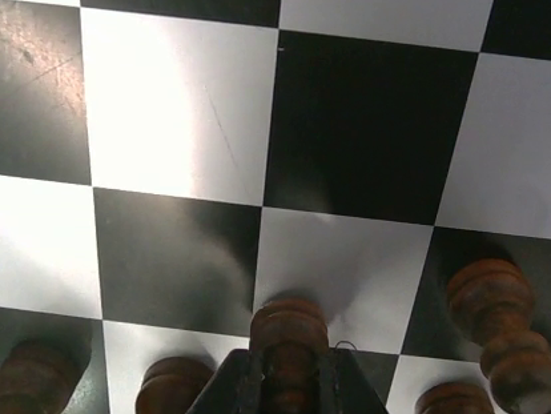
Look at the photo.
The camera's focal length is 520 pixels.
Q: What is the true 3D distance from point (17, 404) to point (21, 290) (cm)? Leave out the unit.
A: 2.3
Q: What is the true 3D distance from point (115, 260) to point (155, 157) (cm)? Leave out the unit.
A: 2.5
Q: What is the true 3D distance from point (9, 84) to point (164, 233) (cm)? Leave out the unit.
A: 3.7
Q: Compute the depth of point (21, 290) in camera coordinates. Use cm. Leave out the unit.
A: 10.9
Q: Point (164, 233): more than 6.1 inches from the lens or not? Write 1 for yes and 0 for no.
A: 0
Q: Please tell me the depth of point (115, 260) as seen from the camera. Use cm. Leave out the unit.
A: 10.4
